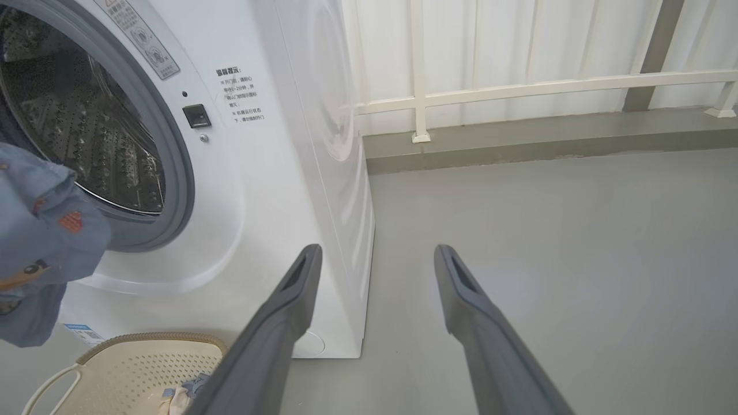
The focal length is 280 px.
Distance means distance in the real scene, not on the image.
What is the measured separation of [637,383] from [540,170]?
2.194ft

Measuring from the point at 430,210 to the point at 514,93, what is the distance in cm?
53.1

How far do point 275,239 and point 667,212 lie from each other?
90.8cm

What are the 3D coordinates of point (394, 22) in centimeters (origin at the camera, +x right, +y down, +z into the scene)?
(8.1, -59.4, 90.1)

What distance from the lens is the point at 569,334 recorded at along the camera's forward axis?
47.8 centimetres

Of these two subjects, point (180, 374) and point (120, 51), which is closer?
point (120, 51)

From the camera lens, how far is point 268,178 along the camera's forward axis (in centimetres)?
29.2

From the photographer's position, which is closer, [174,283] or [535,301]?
[174,283]

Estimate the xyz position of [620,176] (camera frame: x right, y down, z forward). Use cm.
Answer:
(74.5, -9.3, 82.1)

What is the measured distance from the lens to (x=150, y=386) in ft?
1.666

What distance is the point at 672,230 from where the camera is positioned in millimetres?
618

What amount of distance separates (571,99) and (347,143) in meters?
1.040

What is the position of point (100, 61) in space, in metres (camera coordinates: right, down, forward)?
(-0.254, -0.138, 0.252)

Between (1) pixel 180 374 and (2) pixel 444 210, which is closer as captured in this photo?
(1) pixel 180 374

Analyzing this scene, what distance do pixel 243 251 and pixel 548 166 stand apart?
3.163ft

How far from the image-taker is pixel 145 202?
58.8 centimetres

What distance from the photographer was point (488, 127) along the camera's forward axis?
1.131 meters

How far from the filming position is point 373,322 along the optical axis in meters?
0.571

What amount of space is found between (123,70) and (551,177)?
3.342 ft

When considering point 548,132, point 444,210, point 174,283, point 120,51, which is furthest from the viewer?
point 548,132

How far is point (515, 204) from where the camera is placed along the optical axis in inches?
31.39

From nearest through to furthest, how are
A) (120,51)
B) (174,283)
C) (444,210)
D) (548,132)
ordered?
1. (120,51)
2. (174,283)
3. (444,210)
4. (548,132)

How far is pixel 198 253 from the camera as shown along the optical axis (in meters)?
0.390
